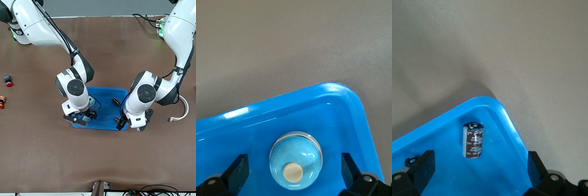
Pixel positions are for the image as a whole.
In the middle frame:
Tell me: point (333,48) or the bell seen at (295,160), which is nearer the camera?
bell seen at (295,160)

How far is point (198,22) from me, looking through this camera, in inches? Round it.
8

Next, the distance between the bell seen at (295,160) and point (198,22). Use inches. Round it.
8

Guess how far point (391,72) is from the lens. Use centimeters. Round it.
19

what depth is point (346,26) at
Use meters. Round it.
0.19

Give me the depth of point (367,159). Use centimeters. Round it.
16

